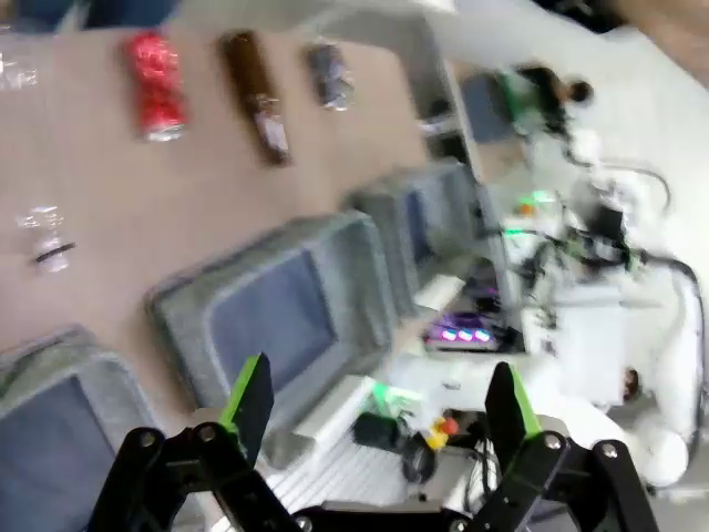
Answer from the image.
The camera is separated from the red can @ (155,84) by 0.36 meters.
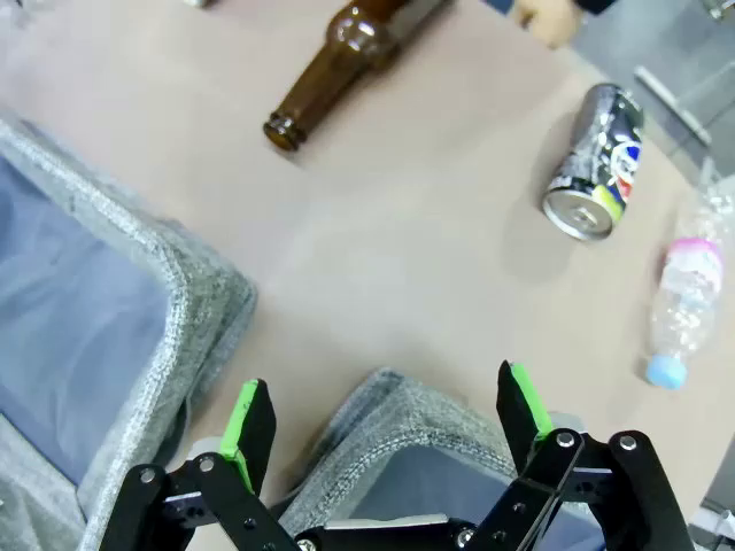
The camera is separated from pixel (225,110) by 0.25 meters.
